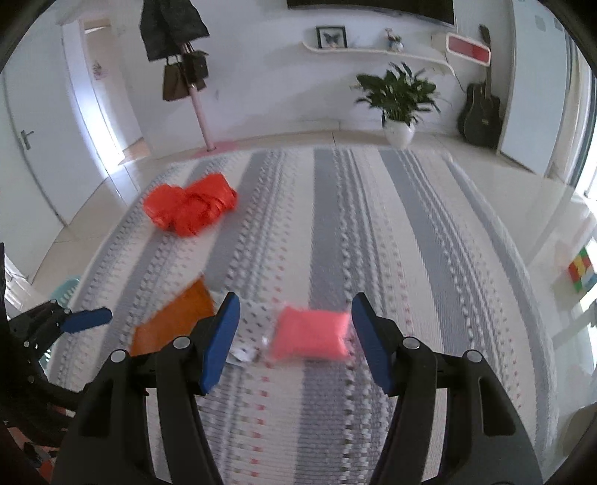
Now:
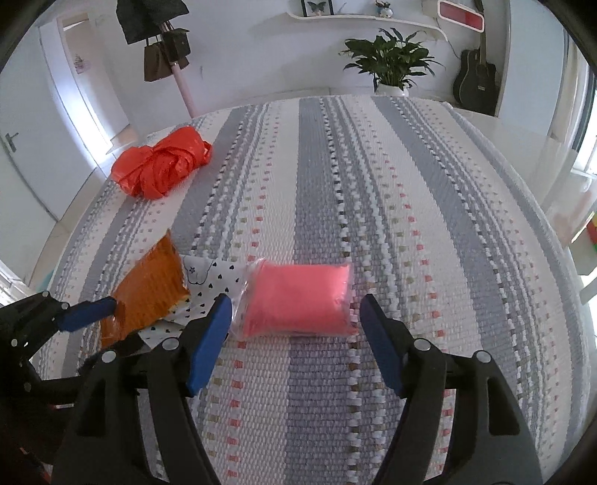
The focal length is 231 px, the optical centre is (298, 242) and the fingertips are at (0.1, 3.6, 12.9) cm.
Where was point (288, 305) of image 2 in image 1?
[306, 338]
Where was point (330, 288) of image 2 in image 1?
[335, 327]
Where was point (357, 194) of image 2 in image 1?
[359, 252]
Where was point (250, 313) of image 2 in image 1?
[277, 342]
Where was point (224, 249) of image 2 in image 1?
[253, 291]
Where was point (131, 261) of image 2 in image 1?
[168, 292]
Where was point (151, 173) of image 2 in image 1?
[185, 215]
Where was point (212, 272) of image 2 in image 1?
[245, 310]
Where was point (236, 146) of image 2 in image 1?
[259, 196]
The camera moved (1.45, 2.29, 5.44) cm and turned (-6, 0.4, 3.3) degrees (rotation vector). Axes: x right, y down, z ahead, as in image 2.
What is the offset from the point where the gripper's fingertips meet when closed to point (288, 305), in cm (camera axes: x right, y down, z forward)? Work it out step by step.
Same point in image 1: (306, 338)
Lens distortion: small
With the camera's turn undone = (306, 338) rotated by (6, -0.4, -3.3) degrees = (309, 310)
Disparity in x = 309 - 288 = 21 px
Pixels from centre = 309 - 298 = 11 px
Depth = (focal length · move right - pixels from centre · move ahead) / disparity = (231 · 1.45 - 11 · 5.44) / 21 = (334.95 - 59.84) / 21 = 275.11 / 21 = 13.1 cm
Right of the camera = (x - centre x) · depth / focal length = (288 - 298) · 13.1 / 231 = -0.6 cm
Down from the camera = (y - centre y) · depth / focal length = (305 - 242) · 13.1 / 231 = 3.6 cm
Offset = (right, down, depth) - fingertips = (-0.6, 3.6, 13.1) - (0.1, 3.6, 12.9) = (-0.7, 0.0, 0.2) cm
Between the fingers? yes
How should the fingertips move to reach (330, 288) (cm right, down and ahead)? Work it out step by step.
Same point in image 1: (335, 327)
Lens distortion: too large to triangulate
Estimated depth ≈ 12.7 cm
Right of the camera = (x - centre x) · depth / focal length = (330 - 298) · 12.7 / 231 = 1.8 cm
Down from the camera = (y - centre y) · depth / focal length = (288 - 242) · 12.7 / 231 = 2.5 cm
Offset = (right, down, depth) - fingertips = (1.8, 2.5, 12.7) - (0.1, 3.6, 12.9) = (1.7, -1.1, -0.2) cm
Between the fingers? maybe
